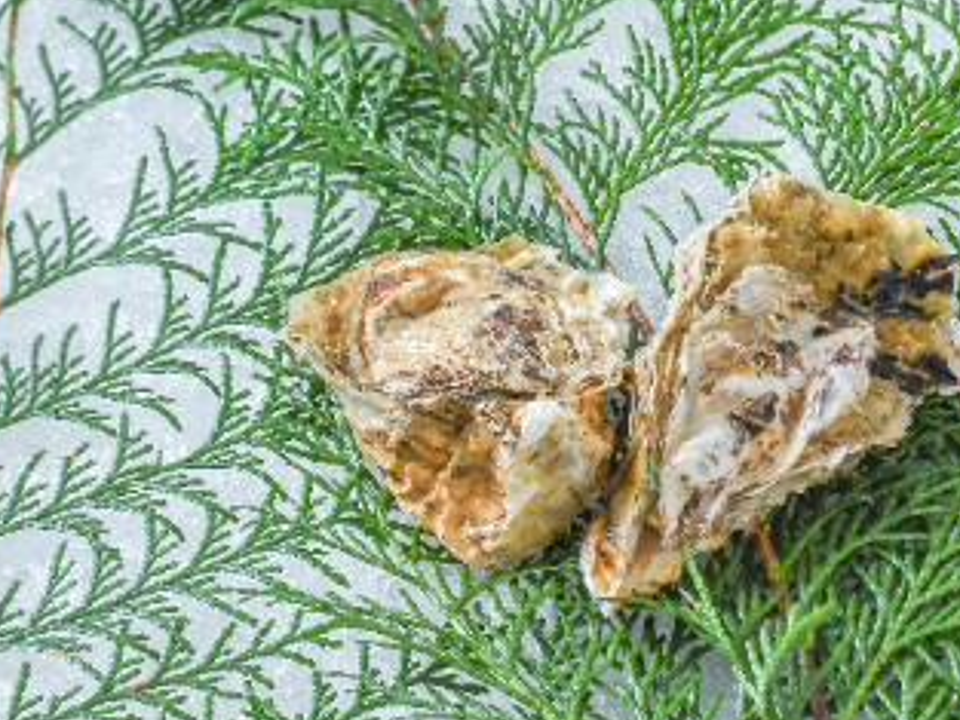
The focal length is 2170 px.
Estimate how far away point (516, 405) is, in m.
0.472
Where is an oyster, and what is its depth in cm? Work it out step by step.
Position in the image: (774, 372)
Endpoints: (590, 583), (906, 216)
Size in the image = √((906 - 590)² + (583 - 216)²) = 484 px
Real size ≈ 10.5 cm
Depth = focal length · real size / size in the image = 2170 · 10.5 / 484 = 47.1 cm
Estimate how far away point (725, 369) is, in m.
0.469
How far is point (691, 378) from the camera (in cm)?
46.6
